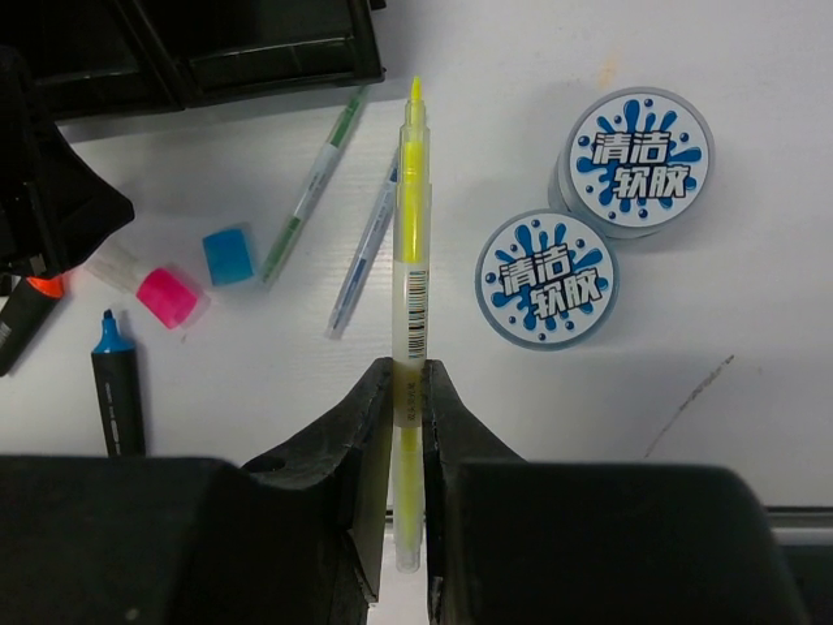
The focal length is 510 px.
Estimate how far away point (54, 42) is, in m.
0.33
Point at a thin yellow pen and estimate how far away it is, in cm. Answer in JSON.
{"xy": [411, 218], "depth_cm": 13.1}
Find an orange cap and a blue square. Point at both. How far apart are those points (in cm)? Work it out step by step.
Orange cap: at (50, 289), depth ≈ 32.8 cm
Blue square: at (227, 250), depth ≈ 31.3 cm
Difference across the image ≈ 12.4 cm
Depth difference = 32.8 - 31.3 = 1.5 cm
Total distance = √(difference across the image² + depth difference²) = √(12.4² + 1.5²) = 12.5 cm
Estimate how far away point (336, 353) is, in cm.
31.4
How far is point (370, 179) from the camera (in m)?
0.31
